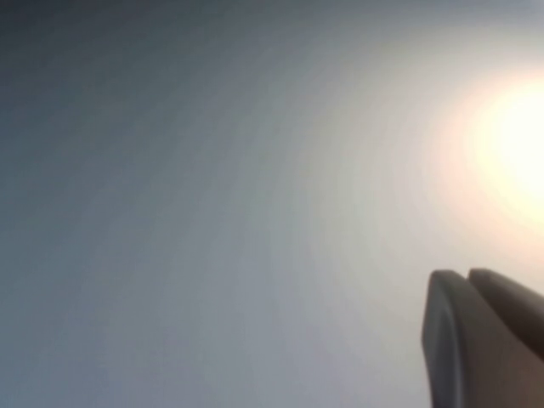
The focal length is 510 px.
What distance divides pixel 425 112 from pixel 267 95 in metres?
0.23

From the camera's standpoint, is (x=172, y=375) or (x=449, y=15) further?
(x=449, y=15)

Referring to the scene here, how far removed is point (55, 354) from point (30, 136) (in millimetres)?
298

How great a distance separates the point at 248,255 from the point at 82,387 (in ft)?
0.82

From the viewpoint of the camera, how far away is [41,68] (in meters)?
0.75

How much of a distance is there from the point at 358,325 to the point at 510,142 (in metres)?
0.35

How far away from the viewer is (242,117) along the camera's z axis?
2.393 feet

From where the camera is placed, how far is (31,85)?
741 mm

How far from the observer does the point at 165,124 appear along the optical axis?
72.1 centimetres

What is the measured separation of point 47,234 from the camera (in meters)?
0.66

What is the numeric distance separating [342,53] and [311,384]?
48.1cm

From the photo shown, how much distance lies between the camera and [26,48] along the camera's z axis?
76.7cm

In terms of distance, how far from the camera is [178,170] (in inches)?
27.43

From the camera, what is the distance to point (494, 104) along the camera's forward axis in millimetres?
754

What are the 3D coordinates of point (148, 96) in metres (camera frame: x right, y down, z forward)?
(-0.167, -0.163, 0.737)

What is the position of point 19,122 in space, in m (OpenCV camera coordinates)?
(-0.340, -0.121, 0.715)

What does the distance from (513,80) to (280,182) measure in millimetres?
387

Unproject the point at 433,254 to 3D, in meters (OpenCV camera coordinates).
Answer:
(0.220, 0.059, 0.673)

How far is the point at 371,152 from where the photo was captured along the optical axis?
0.72m
